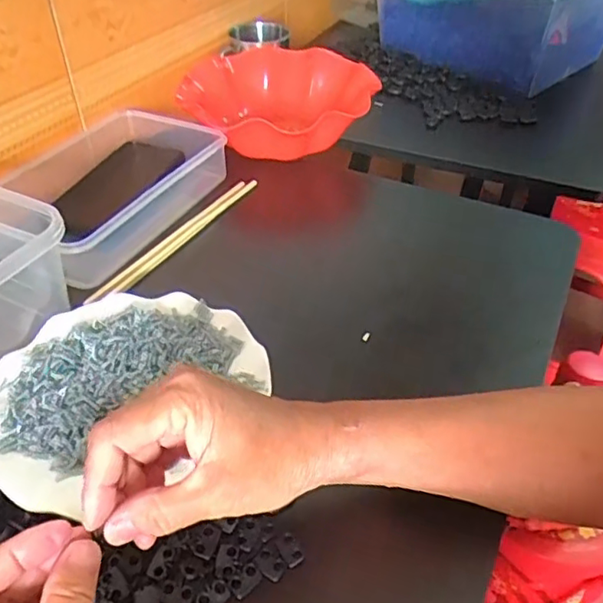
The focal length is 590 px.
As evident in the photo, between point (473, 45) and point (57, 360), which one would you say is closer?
point (57, 360)

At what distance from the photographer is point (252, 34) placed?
0.834m

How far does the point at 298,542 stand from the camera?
1.089 ft

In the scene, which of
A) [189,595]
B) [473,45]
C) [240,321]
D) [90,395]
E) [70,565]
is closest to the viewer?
[70,565]

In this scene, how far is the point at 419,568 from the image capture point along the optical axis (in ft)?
1.072

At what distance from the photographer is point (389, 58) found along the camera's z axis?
906 millimetres

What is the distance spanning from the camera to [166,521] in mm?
268

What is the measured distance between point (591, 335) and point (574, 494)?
3.977 ft

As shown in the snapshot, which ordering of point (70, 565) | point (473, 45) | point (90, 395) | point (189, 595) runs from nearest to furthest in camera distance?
1. point (70, 565)
2. point (189, 595)
3. point (90, 395)
4. point (473, 45)

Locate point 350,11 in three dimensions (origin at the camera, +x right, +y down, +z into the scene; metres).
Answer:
(0.095, -0.559, 1.136)

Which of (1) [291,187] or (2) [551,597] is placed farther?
(2) [551,597]

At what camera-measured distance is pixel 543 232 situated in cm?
57.1

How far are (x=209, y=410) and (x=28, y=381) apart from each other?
18.9 centimetres

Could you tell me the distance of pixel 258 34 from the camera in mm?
833

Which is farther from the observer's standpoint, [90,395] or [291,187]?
[291,187]

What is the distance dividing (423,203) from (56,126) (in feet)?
1.257

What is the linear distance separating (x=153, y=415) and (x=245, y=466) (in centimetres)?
4.8

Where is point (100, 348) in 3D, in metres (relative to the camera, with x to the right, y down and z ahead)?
(-0.141, 0.033, 0.413)

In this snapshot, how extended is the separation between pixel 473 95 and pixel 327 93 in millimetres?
210

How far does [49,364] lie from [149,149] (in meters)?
0.356

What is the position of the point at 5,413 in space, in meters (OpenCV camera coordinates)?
(-0.190, 0.072, 0.380)

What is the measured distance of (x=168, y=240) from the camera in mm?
591

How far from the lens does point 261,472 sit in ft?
0.904
